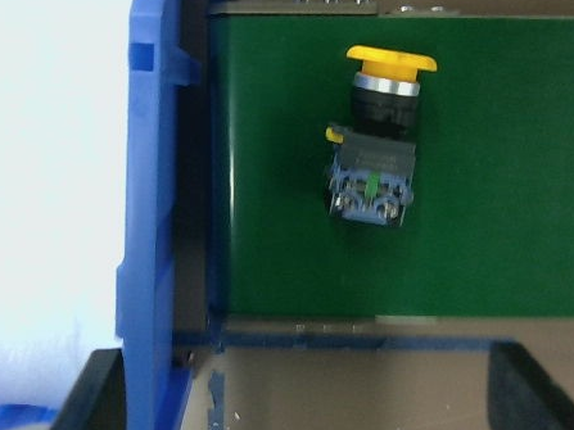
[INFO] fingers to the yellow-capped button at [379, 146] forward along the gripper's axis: 12.2 centimeters.
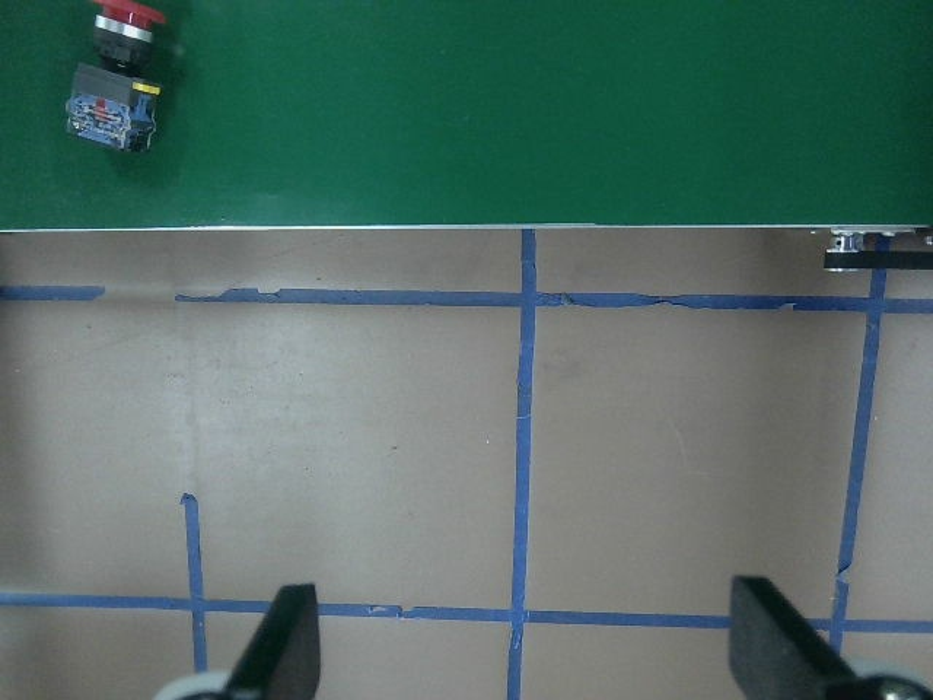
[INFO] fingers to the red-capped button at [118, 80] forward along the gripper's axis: 22.9 centimeters.
